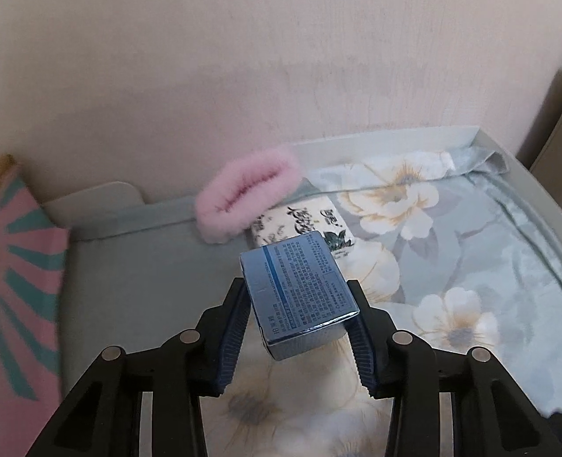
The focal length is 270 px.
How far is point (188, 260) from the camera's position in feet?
0.720

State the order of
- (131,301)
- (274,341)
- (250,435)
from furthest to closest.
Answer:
(131,301), (250,435), (274,341)

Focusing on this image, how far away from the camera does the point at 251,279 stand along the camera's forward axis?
10.9cm

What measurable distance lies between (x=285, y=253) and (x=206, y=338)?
51 millimetres

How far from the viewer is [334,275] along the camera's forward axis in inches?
4.15

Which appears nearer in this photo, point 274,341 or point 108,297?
point 274,341

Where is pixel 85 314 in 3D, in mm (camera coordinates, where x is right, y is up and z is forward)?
(-169, -72, 181)

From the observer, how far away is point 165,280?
20.8 centimetres

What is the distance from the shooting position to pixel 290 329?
3.66 inches

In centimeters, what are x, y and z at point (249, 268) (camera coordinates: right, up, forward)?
(-1.3, -1.7, 11.2)

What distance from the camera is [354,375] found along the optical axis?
0.530 feet

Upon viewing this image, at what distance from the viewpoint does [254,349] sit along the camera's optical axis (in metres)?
0.175

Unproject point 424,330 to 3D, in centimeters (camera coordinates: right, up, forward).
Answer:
(11.1, -7.9, 18.0)

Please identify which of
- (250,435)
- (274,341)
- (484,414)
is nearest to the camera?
(484,414)

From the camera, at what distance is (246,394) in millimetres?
153

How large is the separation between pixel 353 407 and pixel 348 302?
10.6 cm

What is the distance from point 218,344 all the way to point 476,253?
0.264 metres

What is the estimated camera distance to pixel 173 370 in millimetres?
62

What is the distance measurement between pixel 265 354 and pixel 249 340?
0.049 feet

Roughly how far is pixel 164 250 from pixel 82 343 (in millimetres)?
113

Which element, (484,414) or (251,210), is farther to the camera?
(251,210)

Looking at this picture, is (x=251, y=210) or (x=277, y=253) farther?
(x=251, y=210)

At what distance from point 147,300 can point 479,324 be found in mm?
281
